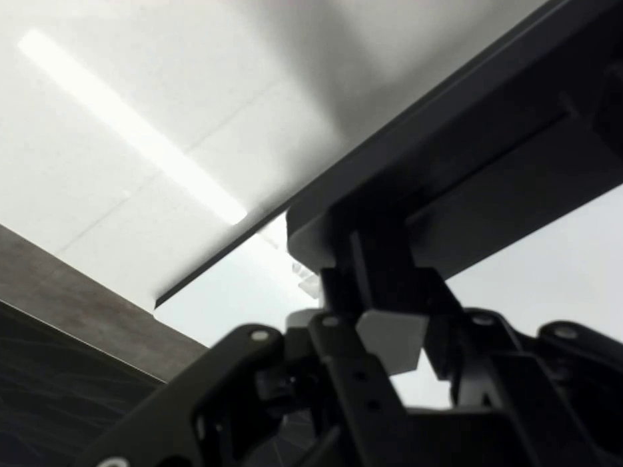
spatial distance the board at pixel <237, 294> to pixel <286, 366> ... 4.1 in
depth at the board at pixel <237, 294> ... 8.6 in
range to pixel <86, 205> ... 7.0 in
farther of pixel <19, 204> and pixel <180, 278> ... pixel <180, 278>
